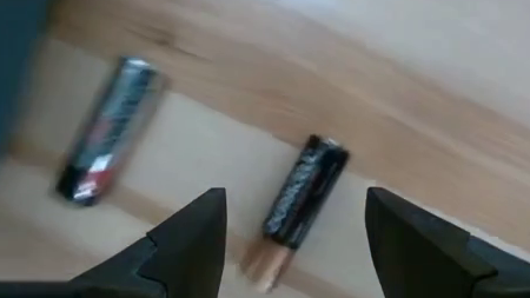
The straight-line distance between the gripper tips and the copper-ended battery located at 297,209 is 6 mm.
